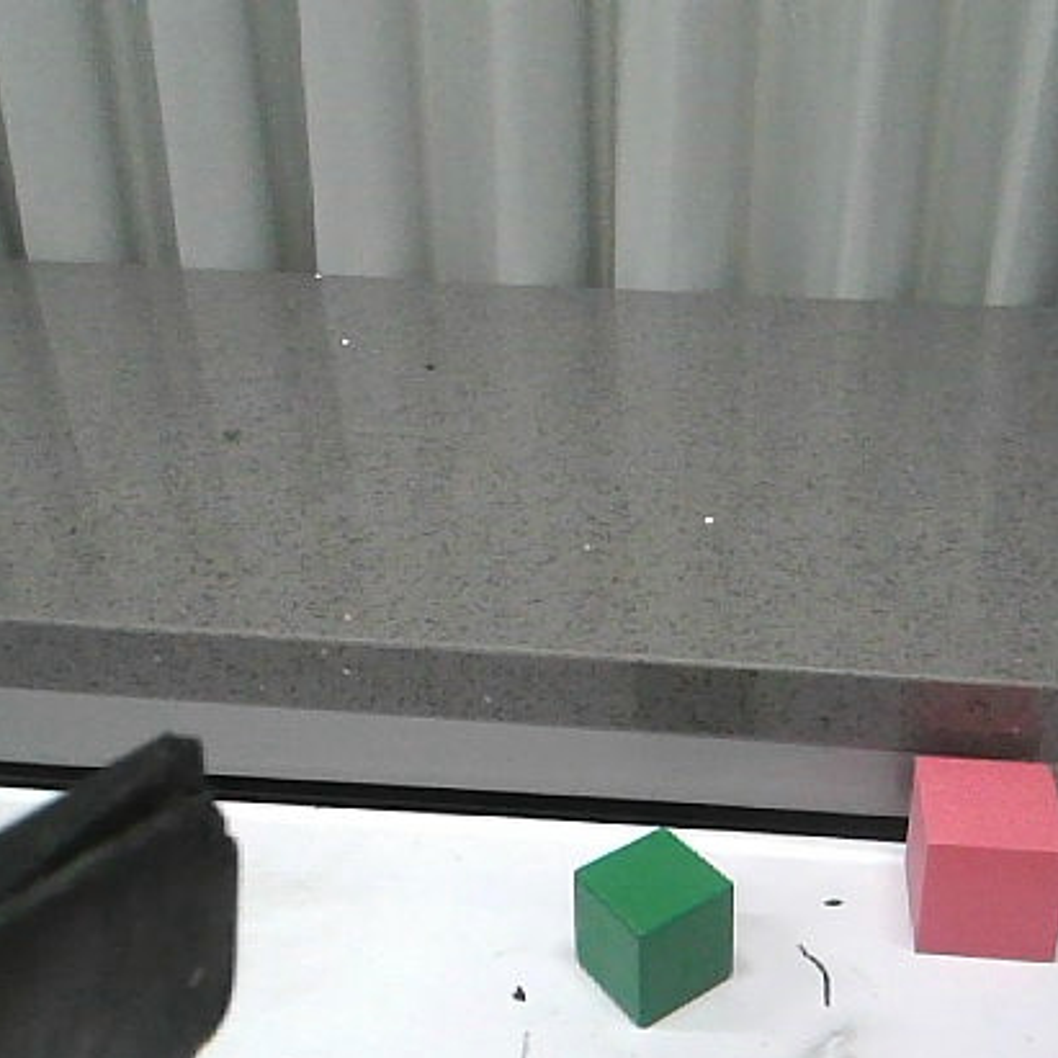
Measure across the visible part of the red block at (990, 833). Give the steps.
True size ≈ 8.3 cm
Edge pixels: (981, 956), (996, 761)
Apparent size = √((996 - 981)² + (956 - 761)²) = 196 px
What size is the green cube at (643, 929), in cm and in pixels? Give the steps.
True size ≈ 7.4 cm
Edge pixels: (582, 966), (727, 879)
Apparent size = √((727 - 582)² + (966 - 879)²) = 169 px
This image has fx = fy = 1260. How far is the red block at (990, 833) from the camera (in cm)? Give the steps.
Distance = focal length × true size / apparent size = 1260 × 8.3 / 196 = 53.4 cm
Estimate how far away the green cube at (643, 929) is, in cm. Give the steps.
Distance = focal length × true size / apparent size = 1260 × 7.4 / 169 = 55.2 cm
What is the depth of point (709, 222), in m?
1.13
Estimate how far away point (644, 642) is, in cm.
59.5
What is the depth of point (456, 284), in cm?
116.0
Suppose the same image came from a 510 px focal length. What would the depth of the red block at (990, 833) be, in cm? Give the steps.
Distance = focal length × true size / apparent size = 510 × 8.3 / 196 = 21.6 cm
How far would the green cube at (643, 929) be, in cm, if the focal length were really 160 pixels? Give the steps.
Distance = focal length × true size / apparent size = 160 × 7.4 / 169 = 7.0 cm
